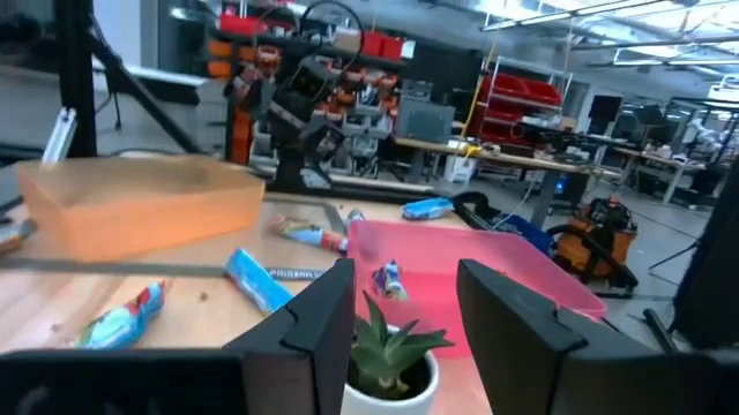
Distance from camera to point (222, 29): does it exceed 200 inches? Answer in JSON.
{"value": false}
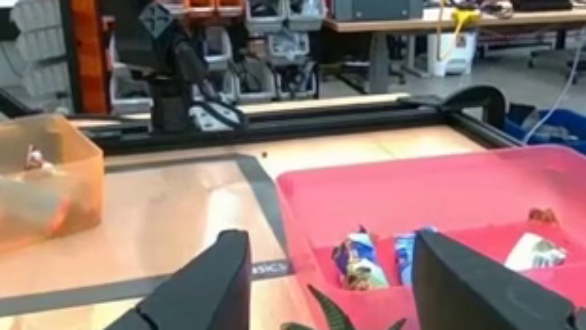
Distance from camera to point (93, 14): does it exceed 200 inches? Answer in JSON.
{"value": false}
